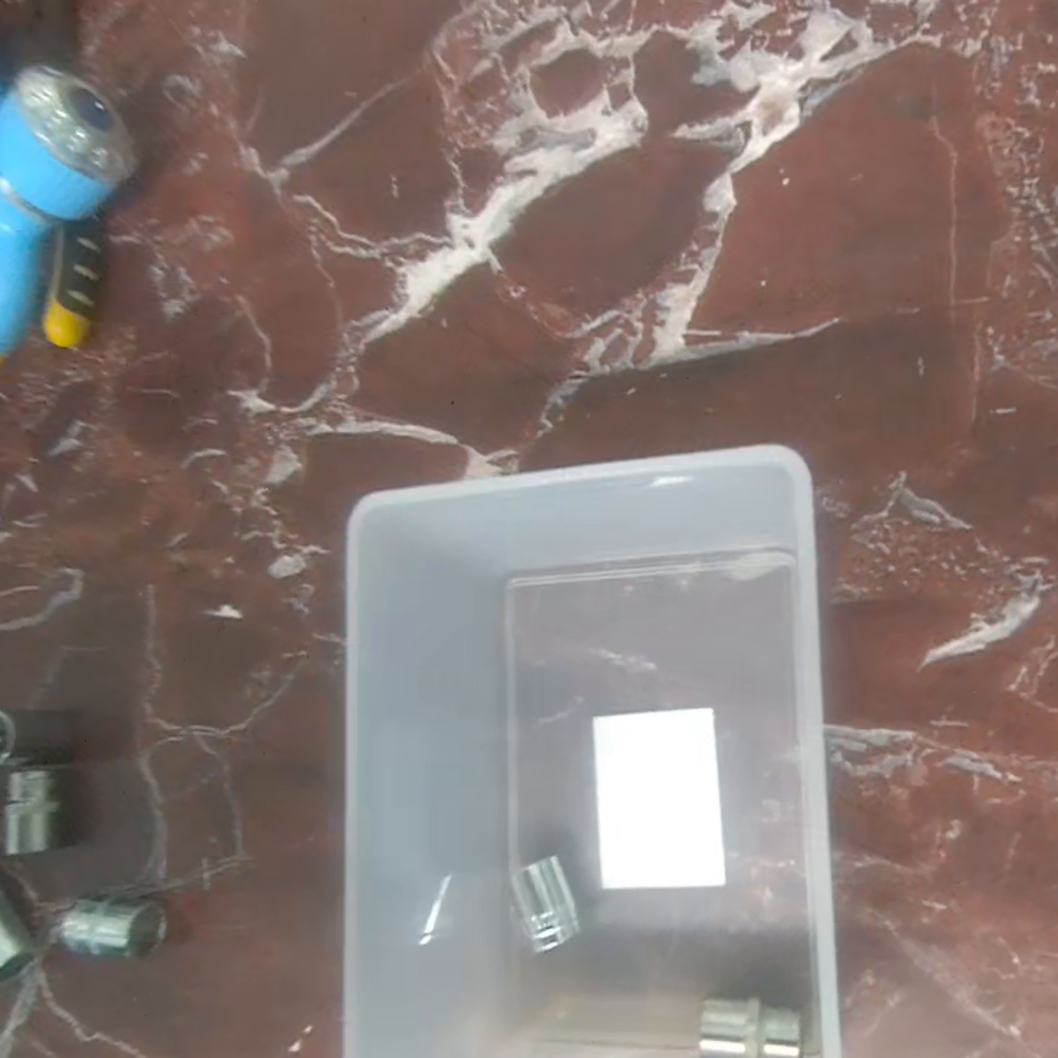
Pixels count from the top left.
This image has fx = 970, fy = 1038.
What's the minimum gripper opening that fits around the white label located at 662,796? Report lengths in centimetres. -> 3.5 cm
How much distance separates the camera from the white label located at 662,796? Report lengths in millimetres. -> 274 mm
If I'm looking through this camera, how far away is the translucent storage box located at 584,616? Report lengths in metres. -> 0.287 m
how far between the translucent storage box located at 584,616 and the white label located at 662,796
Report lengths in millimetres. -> 54 mm
